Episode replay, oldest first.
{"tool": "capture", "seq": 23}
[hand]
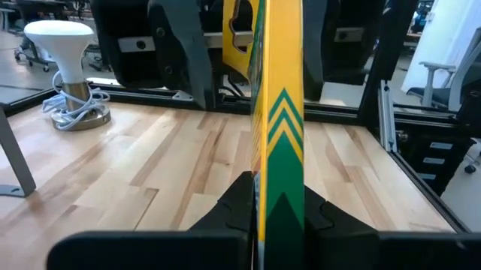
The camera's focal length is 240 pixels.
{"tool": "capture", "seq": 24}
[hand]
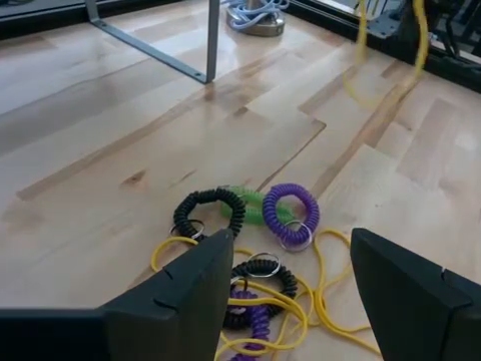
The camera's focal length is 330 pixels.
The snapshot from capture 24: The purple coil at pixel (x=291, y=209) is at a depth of 26.0 cm.
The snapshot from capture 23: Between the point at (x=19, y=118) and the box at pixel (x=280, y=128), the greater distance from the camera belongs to the point at (x=19, y=118).
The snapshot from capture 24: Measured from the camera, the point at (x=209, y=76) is 38.5 cm away.
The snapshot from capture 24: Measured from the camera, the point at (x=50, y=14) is 42.8 cm away.
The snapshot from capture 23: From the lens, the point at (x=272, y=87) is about 6.3 cm away.
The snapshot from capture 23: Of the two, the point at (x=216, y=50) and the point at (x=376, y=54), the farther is the point at (x=376, y=54).
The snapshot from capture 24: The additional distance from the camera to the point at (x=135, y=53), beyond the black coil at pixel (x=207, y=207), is 16.0 cm.
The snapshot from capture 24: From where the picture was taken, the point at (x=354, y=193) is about 28.8 cm away.
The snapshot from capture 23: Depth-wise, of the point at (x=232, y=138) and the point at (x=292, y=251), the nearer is the point at (x=292, y=251).
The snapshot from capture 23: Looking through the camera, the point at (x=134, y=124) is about 47.7 cm away.
